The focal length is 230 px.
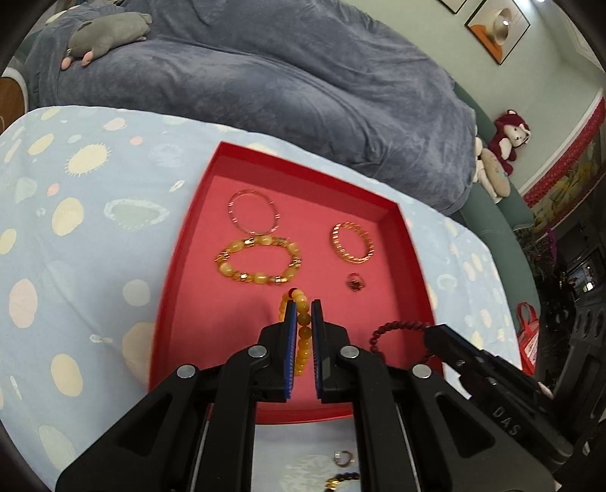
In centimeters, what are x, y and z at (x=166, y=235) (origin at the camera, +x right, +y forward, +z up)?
(-12.5, 18.8, 0.9)

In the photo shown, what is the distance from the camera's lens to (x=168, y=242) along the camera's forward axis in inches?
7.29

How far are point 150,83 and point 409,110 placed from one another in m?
1.131

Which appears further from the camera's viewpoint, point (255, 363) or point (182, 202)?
point (182, 202)

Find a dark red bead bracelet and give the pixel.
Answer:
(394,326)

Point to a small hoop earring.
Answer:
(342, 456)

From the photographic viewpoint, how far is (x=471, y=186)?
1.050m

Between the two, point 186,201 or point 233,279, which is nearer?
point 233,279

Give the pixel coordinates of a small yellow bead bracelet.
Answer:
(303, 332)

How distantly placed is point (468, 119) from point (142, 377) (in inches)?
64.79

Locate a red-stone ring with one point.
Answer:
(355, 282)

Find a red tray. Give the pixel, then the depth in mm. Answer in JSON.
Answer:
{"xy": [303, 169], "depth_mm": 252}

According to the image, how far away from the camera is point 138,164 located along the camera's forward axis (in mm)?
211

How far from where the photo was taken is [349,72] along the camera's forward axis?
855mm

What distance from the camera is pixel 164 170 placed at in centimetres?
22.4

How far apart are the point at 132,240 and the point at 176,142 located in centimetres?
15.9

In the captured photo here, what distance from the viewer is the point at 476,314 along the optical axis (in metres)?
0.335

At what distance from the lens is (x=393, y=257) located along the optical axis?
285mm

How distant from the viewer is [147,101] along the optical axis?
51.2 cm

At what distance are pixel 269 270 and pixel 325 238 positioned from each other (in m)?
0.085

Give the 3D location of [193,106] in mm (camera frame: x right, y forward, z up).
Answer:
(-340, 571, 431)

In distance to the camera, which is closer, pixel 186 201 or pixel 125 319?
pixel 125 319

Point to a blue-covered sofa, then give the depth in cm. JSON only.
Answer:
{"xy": [283, 75], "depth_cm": 68.3}
